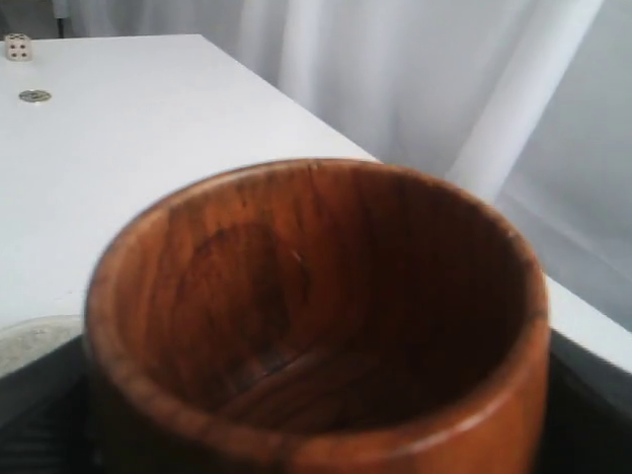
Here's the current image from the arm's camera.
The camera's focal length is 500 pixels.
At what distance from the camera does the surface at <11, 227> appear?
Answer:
420 mm
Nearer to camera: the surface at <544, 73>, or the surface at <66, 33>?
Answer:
the surface at <544, 73>
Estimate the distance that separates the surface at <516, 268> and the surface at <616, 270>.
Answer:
579 mm
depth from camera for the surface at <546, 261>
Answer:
642 mm
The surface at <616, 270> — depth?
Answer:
579 mm
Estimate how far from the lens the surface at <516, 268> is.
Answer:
90 mm
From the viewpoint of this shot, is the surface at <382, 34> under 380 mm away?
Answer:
no
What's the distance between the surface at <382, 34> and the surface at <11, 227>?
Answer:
516 mm
